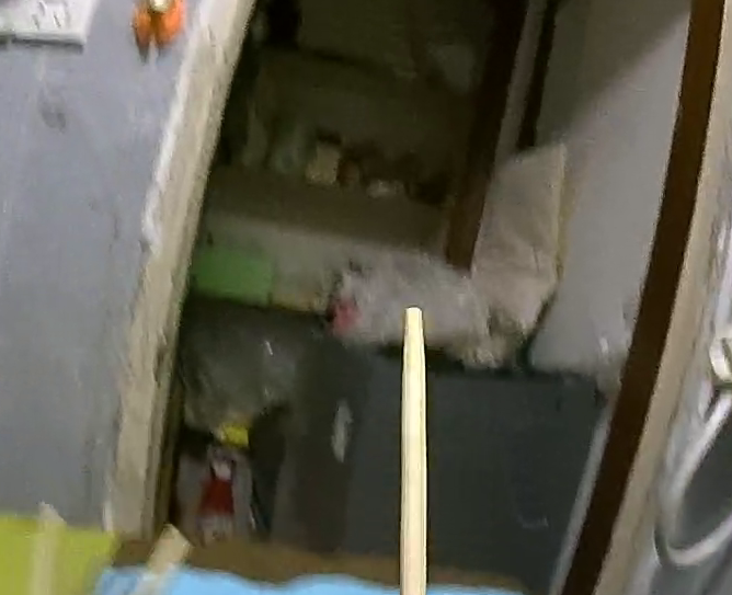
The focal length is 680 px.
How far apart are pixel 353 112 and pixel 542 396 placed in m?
1.192

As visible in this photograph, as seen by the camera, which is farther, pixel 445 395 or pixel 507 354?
pixel 507 354

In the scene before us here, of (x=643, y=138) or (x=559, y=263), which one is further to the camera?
(x=559, y=263)

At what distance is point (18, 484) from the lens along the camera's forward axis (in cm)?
67.6

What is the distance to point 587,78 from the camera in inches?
65.51

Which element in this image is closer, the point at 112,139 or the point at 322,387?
the point at 112,139

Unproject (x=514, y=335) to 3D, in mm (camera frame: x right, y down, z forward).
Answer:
(298, 72, 1336)

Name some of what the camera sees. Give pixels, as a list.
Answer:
- thin pale wooden chopstick (412, 567)

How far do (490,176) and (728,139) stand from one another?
1183 mm

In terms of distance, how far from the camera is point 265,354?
1.979 metres

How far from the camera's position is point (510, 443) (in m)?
1.230

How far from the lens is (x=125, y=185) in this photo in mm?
695

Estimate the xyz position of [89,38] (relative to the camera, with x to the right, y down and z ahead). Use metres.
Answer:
(-0.302, -0.304, 0.670)

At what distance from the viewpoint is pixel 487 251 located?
185.5 centimetres

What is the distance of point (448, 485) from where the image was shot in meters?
1.191

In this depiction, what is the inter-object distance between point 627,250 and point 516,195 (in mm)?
497

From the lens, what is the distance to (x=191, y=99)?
71.6 centimetres

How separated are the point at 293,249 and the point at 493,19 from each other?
1.014 meters
